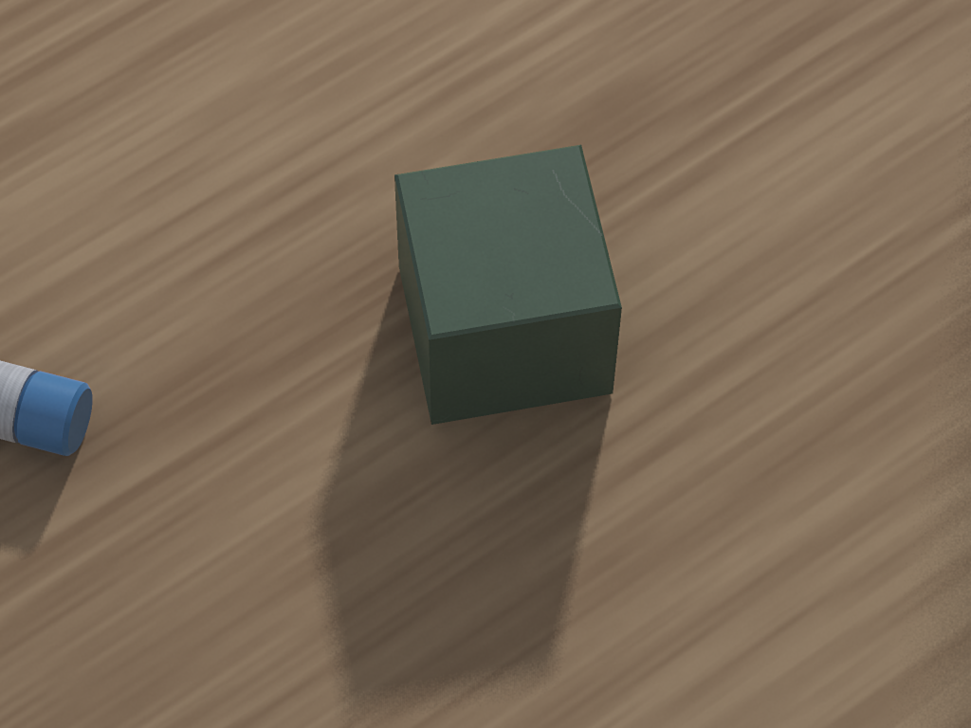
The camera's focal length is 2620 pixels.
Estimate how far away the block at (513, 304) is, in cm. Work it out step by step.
Physical size ≈ 5.6 cm
Edges: (488, 159), (531, 407)
Size in the image = √((531 - 488)² + (407 - 159)²) = 252 px
Distance = focal length × physical size / size in the image = 2620 × 5.6 / 252 = 58.2 cm
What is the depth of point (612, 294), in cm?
54.3
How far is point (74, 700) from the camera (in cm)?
54.3
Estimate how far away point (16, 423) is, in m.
0.559
